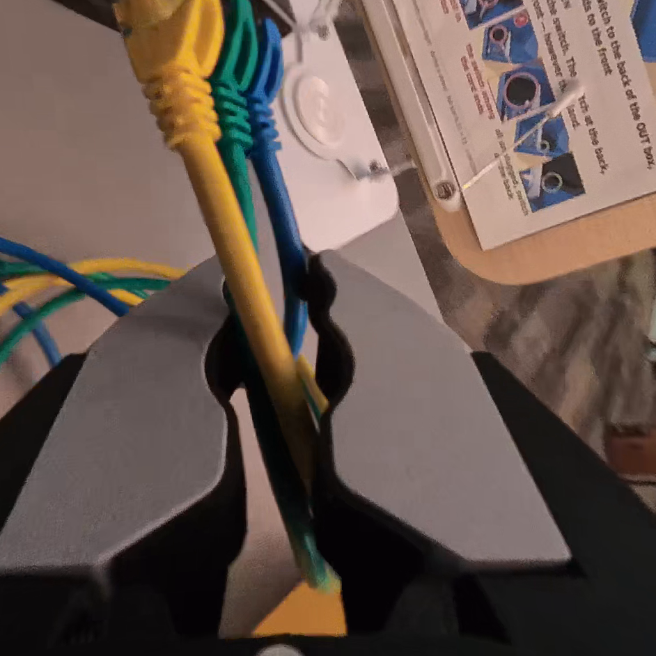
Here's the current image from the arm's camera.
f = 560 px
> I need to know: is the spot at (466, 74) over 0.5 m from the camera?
No.
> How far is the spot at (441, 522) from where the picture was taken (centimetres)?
7.1
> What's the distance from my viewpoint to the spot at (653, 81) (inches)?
12.4
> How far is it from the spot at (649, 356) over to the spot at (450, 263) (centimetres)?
248.9
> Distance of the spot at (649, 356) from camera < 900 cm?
Yes.
